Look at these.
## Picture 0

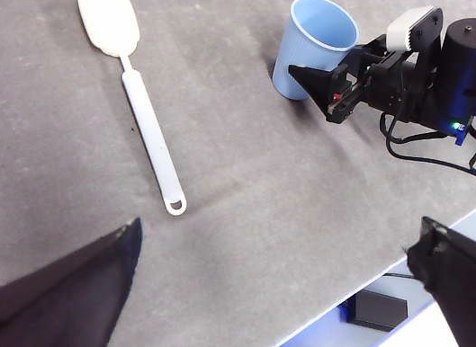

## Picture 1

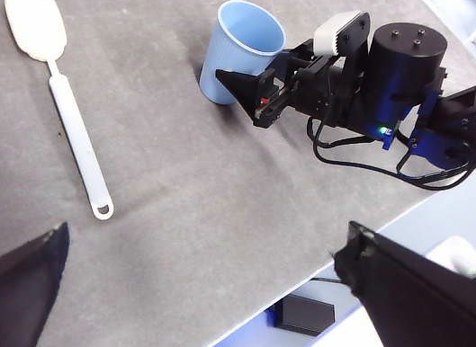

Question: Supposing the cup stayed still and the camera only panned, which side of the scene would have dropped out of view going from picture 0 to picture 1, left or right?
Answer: left

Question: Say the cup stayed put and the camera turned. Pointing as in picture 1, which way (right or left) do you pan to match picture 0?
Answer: left

